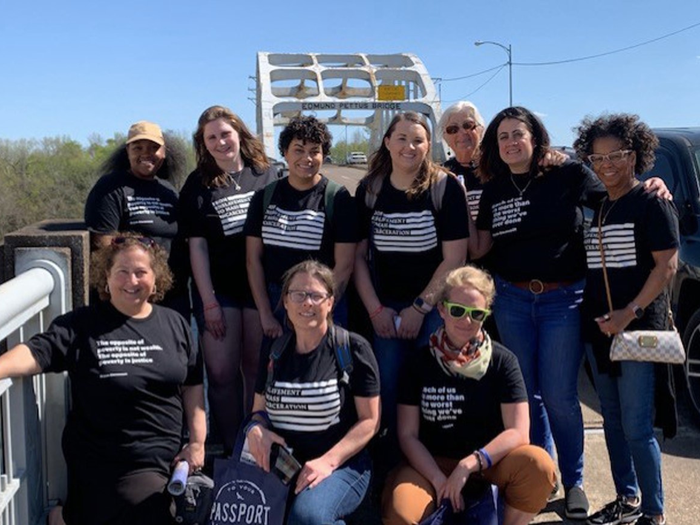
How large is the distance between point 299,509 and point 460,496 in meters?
0.66

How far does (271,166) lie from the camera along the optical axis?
431 centimetres

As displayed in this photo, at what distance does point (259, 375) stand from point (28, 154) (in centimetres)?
4176

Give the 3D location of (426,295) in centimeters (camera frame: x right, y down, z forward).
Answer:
(37, 16, 364)

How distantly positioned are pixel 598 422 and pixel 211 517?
117 inches

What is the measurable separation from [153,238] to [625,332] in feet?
7.83

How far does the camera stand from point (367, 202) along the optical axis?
3.81 metres

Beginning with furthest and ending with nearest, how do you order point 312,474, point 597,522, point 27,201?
point 27,201, point 597,522, point 312,474

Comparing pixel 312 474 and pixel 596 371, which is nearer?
pixel 312 474

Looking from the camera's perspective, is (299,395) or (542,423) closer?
(299,395)

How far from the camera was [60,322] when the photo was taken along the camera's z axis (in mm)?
3140

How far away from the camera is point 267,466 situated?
3.08 metres

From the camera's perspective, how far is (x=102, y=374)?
10.2 ft

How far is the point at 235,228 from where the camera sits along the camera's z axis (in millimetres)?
3975

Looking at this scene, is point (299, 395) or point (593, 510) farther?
point (593, 510)

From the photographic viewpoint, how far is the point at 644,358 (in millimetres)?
3379

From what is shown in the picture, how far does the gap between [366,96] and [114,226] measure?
91.5 ft

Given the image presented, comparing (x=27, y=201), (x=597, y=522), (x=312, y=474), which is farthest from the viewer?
(x=27, y=201)

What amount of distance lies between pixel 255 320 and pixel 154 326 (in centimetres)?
84

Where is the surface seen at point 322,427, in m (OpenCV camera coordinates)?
(-0.12, 0.70, 3.18)

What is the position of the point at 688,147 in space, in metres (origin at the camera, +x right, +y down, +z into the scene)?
(2.53, -0.86, 5.62)

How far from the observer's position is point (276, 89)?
33473 millimetres

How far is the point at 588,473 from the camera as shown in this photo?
167 inches
